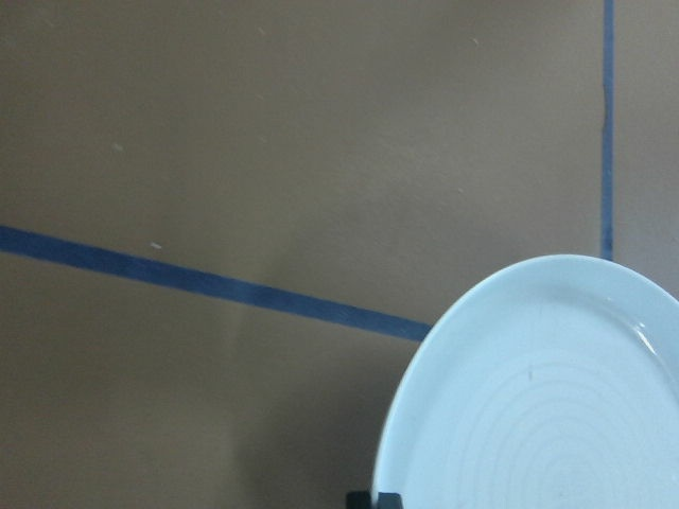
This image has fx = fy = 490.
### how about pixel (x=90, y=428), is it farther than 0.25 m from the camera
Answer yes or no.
no

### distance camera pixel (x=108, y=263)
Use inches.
roughly 7.9 in

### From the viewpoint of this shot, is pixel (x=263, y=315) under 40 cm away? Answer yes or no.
yes

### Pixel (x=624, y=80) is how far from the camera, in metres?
roughly 0.350 m

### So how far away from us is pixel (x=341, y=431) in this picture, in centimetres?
roughly 22.1 cm

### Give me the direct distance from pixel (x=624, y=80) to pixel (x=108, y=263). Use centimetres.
roughly 35.7 cm

